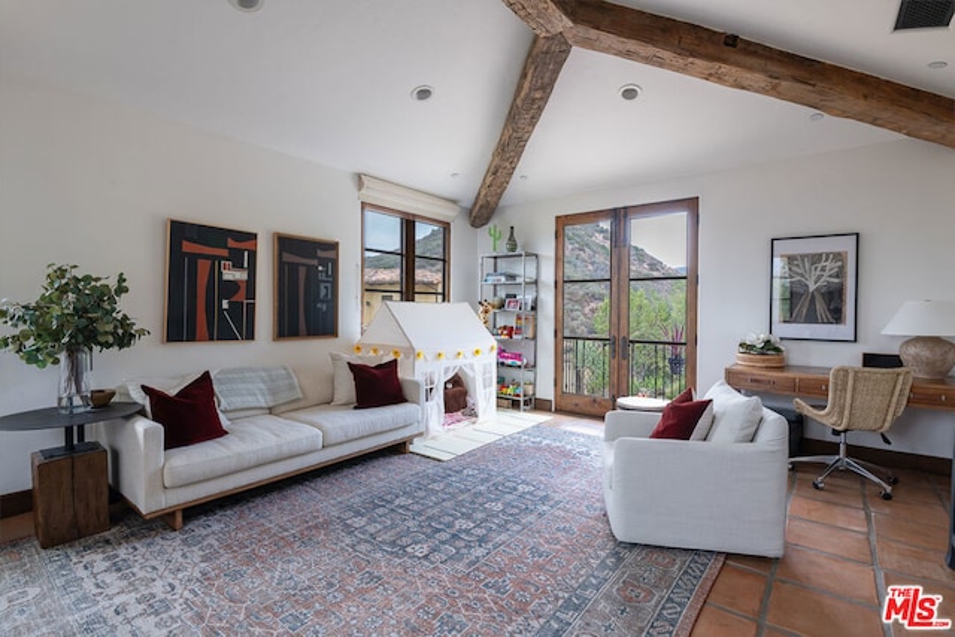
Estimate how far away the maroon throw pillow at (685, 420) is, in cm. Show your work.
Opposite edges: (657, 423), (713, 419)
Physical size ~ 32.0 cm
Size in the image = sqrt((713 - 657)**2 + (423 - 419)**2) = 56 px
Focal length ~ 460 px
Depth = focal length * physical size / size in the image = 460 * 32.0 / 56 = 262.9 cm
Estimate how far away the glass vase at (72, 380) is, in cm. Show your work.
Opposite edges: (79, 348), (76, 412)
Physical size ~ 38.3 cm
Size in the image = sqrt((79 - 76)**2 + (412 - 348)**2) = 64 px
Depth = focal length * physical size / size in the image = 460 * 38.3 / 64 = 275.3 cm
